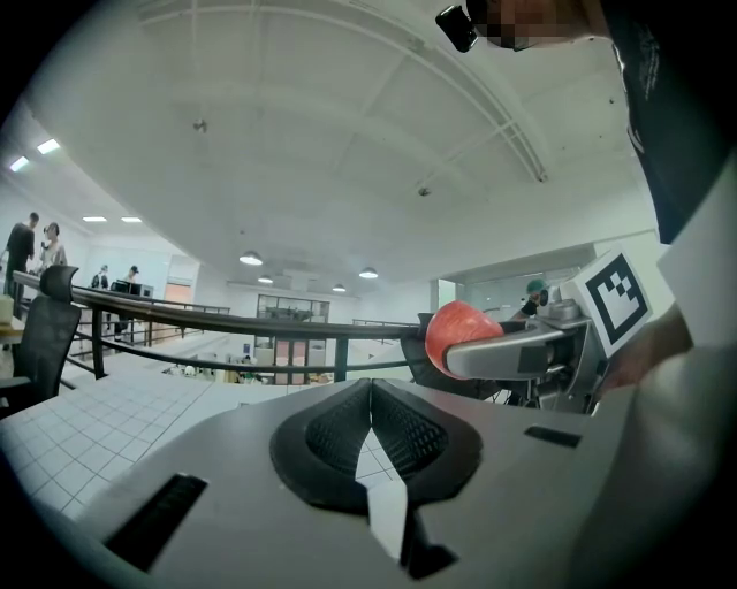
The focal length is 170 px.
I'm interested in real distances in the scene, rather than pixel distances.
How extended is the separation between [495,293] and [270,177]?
6083 mm

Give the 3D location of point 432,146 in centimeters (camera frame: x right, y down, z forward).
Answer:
(95.0, -228.3, 212.8)

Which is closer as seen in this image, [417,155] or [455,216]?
[417,155]

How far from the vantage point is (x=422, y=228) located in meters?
4.28

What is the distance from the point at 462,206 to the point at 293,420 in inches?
172.06

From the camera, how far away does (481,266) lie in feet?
10.64

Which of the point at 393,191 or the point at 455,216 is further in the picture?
the point at 455,216

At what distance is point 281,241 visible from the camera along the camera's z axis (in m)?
4.71

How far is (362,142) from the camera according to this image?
214.4 centimetres

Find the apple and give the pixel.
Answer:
(454, 335)

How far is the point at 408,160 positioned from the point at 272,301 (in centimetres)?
573.4

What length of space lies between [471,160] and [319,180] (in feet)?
8.90

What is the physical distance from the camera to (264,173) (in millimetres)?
2515

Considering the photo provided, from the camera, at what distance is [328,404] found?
0.235 ft

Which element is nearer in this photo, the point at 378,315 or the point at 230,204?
the point at 230,204

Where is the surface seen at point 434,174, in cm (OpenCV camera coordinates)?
(113.2, -213.2, 263.1)

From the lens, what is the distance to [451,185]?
284.8 cm

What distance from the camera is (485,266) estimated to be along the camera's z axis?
3185 millimetres
